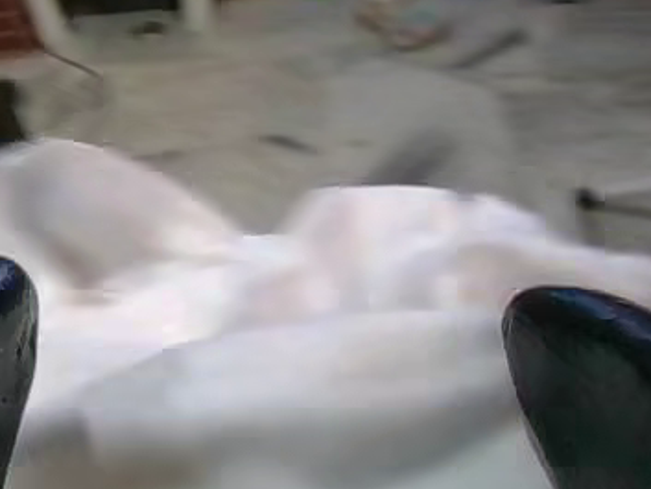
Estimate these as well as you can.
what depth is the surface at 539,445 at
10.1 centimeters
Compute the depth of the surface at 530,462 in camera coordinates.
10.0 centimeters
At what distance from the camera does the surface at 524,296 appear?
10.4 centimeters
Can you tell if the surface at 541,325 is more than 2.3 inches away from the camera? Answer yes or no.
yes
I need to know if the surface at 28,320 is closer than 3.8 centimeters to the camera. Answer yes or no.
no
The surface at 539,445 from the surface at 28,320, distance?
6.9 centimeters
